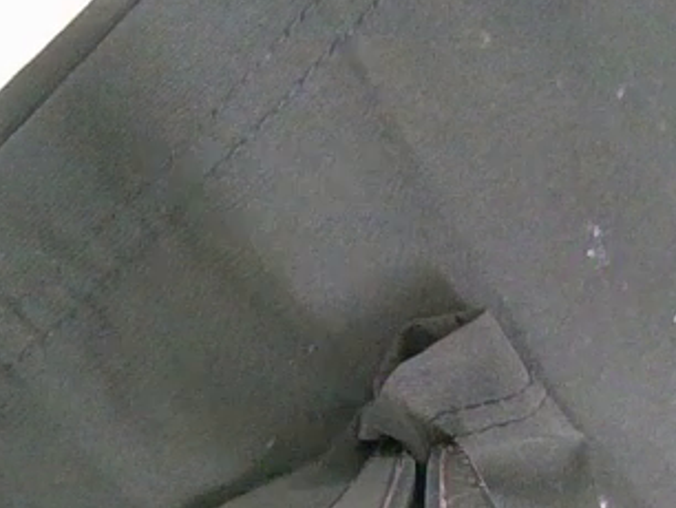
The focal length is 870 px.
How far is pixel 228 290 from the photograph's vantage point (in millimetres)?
137

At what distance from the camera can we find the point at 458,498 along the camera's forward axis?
108mm

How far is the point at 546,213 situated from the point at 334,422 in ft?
0.16

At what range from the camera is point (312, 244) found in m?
0.14

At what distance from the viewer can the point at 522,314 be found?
0.14 m

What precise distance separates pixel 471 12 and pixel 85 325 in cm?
7.4

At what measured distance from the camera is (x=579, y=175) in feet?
0.44

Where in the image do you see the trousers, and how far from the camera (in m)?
(628, 221), 0.137 m

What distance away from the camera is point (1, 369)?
0.454ft

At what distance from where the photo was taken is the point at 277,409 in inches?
5.59

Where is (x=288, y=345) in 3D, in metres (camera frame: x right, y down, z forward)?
(-0.008, 0.015, 0.139)

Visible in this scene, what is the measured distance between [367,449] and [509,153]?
53 millimetres

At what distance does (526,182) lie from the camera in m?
0.14

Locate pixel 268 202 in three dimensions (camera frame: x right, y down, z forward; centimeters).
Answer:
(-1.0, -0.7, 13.3)

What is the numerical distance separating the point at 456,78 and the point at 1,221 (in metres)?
0.07
